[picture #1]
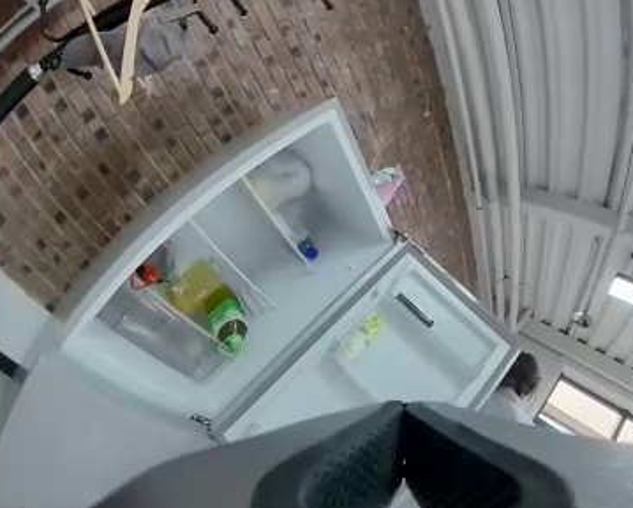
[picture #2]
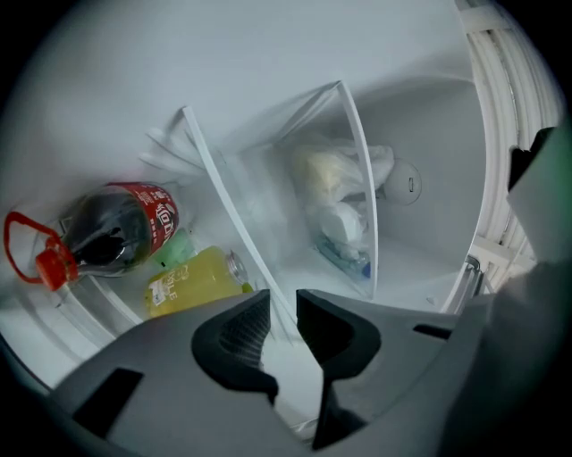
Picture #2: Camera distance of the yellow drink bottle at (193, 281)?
about 5.9 inches

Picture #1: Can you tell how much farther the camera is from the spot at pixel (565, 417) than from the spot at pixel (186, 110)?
about 36.1 inches

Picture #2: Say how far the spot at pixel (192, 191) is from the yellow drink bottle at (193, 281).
about 10.5 inches

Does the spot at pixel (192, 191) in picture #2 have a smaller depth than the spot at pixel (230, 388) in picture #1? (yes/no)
yes

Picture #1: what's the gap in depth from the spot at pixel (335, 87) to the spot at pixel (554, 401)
about 36.2 inches

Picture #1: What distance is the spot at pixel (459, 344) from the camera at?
about 24.1 inches

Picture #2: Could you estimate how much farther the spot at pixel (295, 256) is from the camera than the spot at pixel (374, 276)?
about 10.2 inches

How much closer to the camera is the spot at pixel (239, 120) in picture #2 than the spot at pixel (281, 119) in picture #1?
22.8 inches

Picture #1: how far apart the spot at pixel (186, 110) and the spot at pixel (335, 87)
about 24.0 inches

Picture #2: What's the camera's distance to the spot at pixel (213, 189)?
about 13.0 inches

